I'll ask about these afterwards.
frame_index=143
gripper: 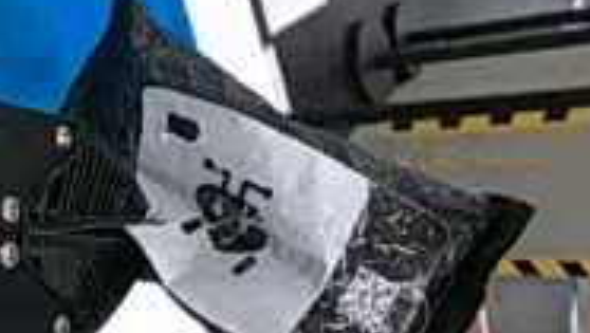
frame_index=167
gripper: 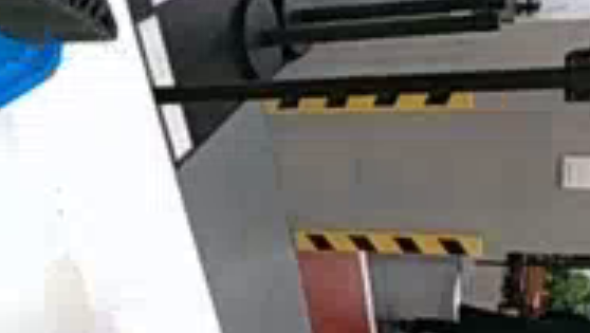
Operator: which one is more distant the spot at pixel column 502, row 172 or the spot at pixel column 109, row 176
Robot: The spot at pixel column 502, row 172.
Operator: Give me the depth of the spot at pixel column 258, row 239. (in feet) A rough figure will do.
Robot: 9 feet.
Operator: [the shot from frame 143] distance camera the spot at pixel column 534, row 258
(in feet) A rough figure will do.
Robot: 8 feet.
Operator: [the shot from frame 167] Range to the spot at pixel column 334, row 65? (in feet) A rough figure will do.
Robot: 9 feet.
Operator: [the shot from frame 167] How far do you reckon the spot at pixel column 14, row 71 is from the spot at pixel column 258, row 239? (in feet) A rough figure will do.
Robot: 7 feet.
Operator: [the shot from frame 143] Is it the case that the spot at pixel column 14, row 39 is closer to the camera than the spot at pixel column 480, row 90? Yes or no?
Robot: Yes.
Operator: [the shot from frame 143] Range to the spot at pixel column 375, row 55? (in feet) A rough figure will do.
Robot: 8 feet.
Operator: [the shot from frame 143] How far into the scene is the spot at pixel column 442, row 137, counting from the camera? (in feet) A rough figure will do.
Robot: 8 feet.
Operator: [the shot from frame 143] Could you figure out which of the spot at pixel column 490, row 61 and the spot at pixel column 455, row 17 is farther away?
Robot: The spot at pixel column 455, row 17.
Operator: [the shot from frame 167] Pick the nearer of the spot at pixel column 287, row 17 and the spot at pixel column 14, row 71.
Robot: The spot at pixel column 14, row 71.
